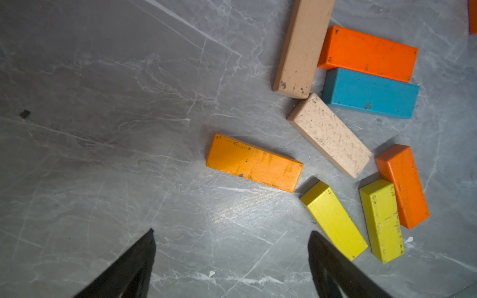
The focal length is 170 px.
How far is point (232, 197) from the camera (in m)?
0.164
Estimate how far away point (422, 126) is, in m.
0.181
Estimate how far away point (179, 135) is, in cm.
14.8
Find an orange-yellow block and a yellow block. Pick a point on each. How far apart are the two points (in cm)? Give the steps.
Orange-yellow block: at (236, 158), depth ≈ 14.4 cm
Yellow block: at (320, 201), depth ≈ 16.3 cm
Offset across the image ≈ 9.2 cm
Depth offset = 16.3 - 14.4 = 1.9 cm
Distance = sqrt(offset across the image^2 + depth offset^2) = sqrt(9.2^2 + 1.9^2) = 9.4 cm
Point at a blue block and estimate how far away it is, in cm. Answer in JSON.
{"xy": [353, 90], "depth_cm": 14.8}
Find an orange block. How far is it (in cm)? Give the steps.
Location: (396, 166)
Opposite edges: (390, 147), (416, 225)
Span in the image = sqrt((416 - 390)^2 + (225 - 147)^2) = 82 px
True span ≈ 8.9 cm
Distance = focal length * true span / span in the image = 170 * 8.9 / 82 = 18.5 cm
